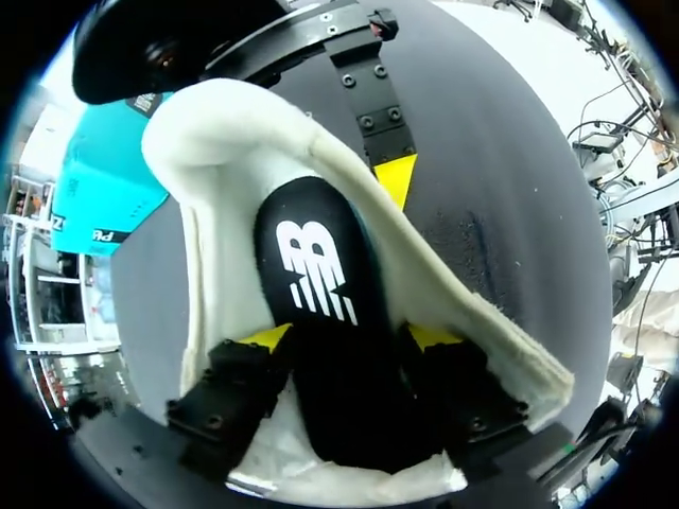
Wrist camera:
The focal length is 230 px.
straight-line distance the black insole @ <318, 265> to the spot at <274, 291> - 29 mm
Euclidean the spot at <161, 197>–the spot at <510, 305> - 344 mm
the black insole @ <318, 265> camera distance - 111 mm
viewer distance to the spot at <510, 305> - 112 mm
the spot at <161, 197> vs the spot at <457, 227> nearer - the spot at <457, 227>
